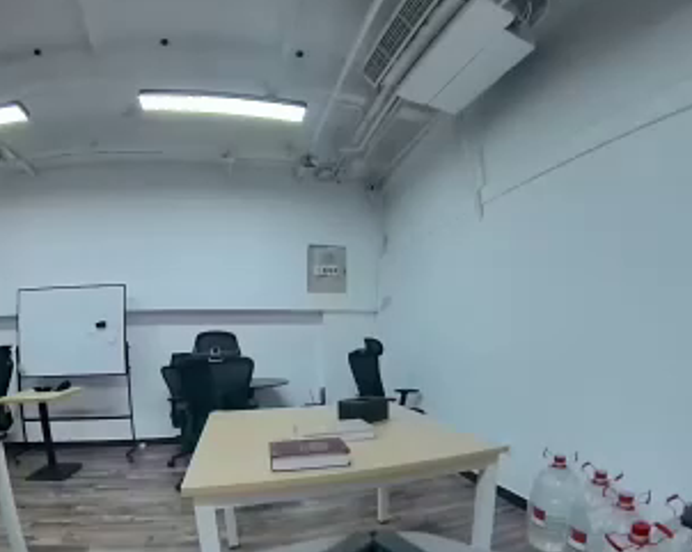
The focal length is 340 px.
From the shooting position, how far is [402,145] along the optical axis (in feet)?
12.165

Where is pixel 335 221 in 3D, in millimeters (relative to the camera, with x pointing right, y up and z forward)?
(-123, 651, 4154)

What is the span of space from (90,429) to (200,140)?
3.231m

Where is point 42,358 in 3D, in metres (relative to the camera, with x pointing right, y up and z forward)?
(-3.069, -0.648, 2.800)

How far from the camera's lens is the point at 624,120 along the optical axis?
1463 millimetres

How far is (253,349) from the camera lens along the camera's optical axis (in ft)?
12.119

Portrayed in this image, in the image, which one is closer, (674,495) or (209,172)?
(674,495)

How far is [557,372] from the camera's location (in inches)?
67.13

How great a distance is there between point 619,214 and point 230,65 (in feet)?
9.706

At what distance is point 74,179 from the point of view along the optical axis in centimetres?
336.1

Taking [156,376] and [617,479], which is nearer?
[617,479]

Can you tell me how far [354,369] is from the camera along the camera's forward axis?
2.984 meters

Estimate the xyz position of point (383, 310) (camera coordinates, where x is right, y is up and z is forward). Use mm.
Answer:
(439, -393, 4001)

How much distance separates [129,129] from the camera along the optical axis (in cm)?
317.0

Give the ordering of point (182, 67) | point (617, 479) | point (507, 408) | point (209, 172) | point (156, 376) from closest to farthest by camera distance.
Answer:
point (617, 479) → point (507, 408) → point (182, 67) → point (156, 376) → point (209, 172)

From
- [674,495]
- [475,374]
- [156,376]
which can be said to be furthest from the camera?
[156,376]

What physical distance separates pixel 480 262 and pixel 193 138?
303.0cm

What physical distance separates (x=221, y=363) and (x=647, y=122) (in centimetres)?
280.0

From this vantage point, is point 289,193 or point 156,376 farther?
point 289,193

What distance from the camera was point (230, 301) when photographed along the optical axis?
3.647 m

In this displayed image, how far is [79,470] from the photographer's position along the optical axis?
2.310 m

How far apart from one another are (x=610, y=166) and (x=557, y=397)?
4.245ft

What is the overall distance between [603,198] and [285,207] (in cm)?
317.0
